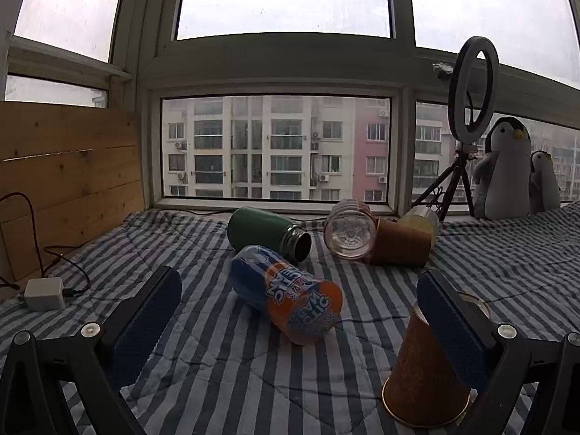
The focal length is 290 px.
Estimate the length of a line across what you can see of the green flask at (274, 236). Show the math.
True span ~ 13.6 cm
Opposite edges: (227, 226), (311, 244)
Span in the image = sqrt((311 - 227)**2 + (244 - 226)**2) = 86 px
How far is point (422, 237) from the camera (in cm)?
38.9
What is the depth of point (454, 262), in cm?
40.4
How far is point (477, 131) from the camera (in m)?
0.598
